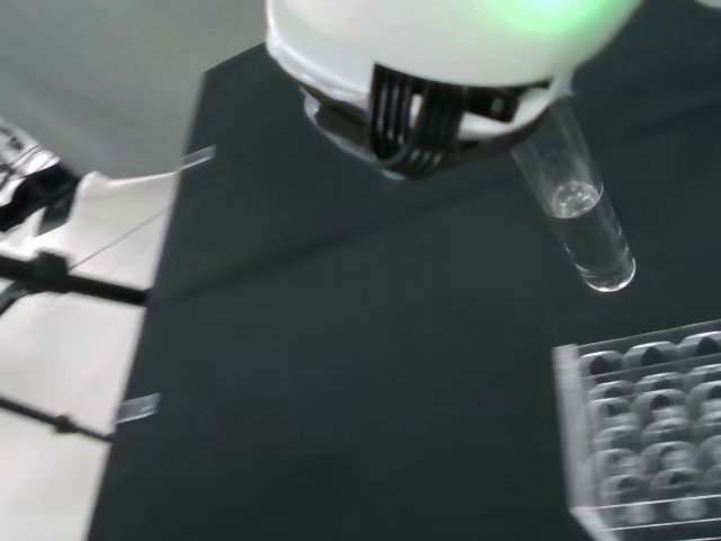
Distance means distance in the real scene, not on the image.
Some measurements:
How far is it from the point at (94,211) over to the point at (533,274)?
Somewhere around 209.0 cm.
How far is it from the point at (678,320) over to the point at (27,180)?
Somewhere around 267.7 cm.
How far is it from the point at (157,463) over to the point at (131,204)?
Somewhere around 180.3 cm.
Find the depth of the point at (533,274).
Close to 45.8 cm.
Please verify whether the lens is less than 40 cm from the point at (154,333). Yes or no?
No
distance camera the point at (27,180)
The depth is 261.9 cm.
